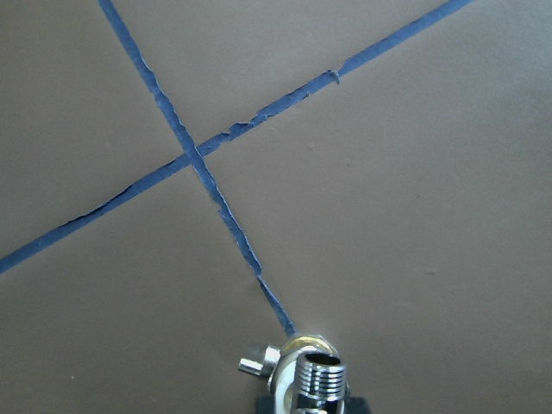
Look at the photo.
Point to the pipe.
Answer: [320, 375]
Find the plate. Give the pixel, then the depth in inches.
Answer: Not in frame.
